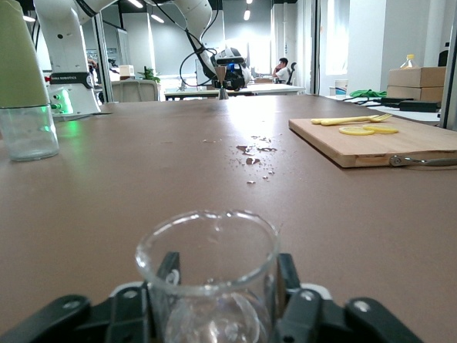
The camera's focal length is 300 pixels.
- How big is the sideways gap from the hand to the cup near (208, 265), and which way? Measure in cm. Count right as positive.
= -1.0
